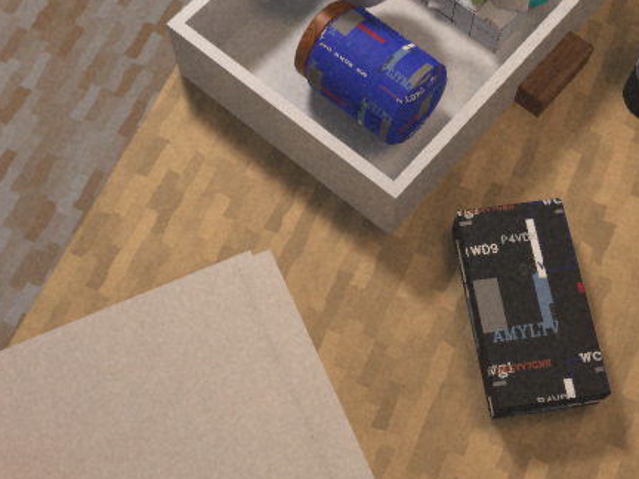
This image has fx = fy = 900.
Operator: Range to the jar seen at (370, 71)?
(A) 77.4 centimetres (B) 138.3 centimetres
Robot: A
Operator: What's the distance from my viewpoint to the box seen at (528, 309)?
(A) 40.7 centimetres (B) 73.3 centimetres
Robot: B
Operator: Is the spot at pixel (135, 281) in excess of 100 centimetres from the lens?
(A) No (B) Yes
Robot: A
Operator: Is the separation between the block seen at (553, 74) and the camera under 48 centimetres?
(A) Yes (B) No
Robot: B
